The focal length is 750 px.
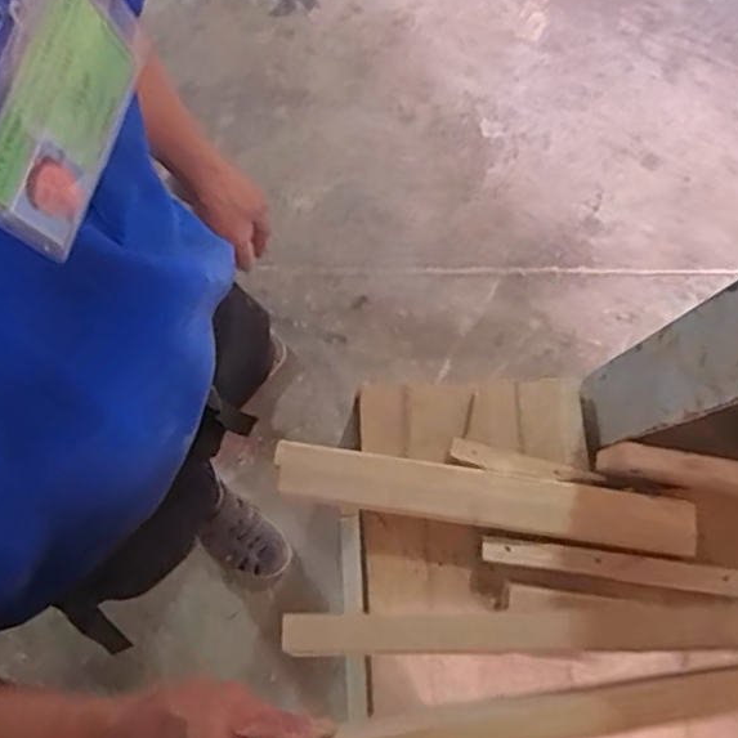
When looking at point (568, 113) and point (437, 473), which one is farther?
point (568, 113)

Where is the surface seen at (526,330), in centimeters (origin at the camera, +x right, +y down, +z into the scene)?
(30.5, -7.7, 149.1)

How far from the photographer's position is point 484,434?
713mm

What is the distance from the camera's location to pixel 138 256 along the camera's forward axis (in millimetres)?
348

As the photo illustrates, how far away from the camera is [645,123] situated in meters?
1.629

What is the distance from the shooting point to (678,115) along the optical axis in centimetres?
163.6

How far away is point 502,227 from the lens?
156.1 centimetres

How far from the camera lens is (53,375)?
1.042ft

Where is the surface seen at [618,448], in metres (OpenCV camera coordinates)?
(0.214, 0.068, 0.667)

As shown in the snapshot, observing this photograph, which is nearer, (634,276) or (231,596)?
(231,596)

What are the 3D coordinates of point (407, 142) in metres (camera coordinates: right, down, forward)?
(0.081, -0.485, 1.599)

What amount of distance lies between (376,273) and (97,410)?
1.192 meters

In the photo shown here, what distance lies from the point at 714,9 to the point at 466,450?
1493 millimetres

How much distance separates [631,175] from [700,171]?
0.151 m

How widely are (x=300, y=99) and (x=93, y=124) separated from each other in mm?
1401

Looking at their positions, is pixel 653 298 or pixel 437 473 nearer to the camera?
pixel 437 473

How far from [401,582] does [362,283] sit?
3.010 feet

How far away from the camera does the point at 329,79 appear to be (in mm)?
1606

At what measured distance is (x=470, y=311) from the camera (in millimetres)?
1499

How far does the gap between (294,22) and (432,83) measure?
0.334 meters

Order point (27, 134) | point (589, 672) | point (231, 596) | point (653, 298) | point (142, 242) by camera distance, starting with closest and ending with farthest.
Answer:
point (27, 134) → point (142, 242) → point (589, 672) → point (231, 596) → point (653, 298)

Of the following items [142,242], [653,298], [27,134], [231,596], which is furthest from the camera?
[653,298]

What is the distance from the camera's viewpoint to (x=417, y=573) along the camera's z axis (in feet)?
2.270
